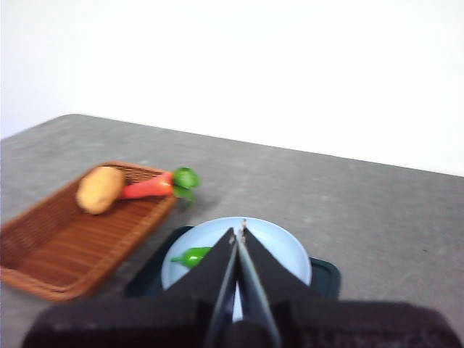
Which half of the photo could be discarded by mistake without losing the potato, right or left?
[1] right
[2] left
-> 1
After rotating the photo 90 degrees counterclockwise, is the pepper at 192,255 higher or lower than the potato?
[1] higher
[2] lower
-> 1
